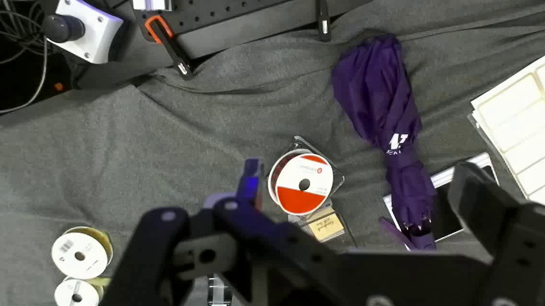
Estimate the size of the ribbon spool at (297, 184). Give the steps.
Actual span ~ 9.6 cm
Edge pixels: (280, 205), (321, 156)
Span in pixels = sqrt((321 - 280)**2 + (205 - 156)**2) = 64 px
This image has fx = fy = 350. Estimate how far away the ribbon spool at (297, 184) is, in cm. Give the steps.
Depth = focal length * actual span / span in pixels = 350 * 9.6 / 64 = 52.5 cm
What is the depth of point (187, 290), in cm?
10.9
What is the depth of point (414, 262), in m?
0.093
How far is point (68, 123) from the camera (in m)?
0.594
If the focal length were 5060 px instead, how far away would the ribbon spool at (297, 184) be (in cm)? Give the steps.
Depth = focal length * actual span / span in pixels = 5060 * 9.6 / 64 = 759.0 cm
